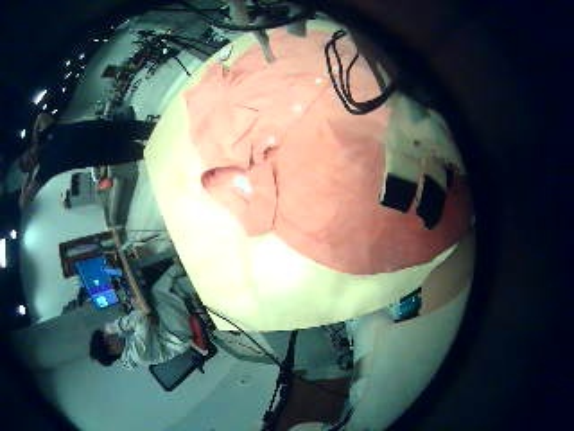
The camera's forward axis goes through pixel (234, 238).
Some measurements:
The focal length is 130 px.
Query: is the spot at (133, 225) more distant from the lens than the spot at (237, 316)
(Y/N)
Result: Y.
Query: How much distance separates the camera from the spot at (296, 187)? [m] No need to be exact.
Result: 0.18 m.
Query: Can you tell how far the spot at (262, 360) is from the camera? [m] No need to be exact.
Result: 1.26 m.
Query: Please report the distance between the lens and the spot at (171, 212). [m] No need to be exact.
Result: 0.40 m.
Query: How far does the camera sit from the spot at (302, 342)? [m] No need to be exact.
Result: 0.42 m.
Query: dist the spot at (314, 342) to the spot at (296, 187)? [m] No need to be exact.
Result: 0.56 m.
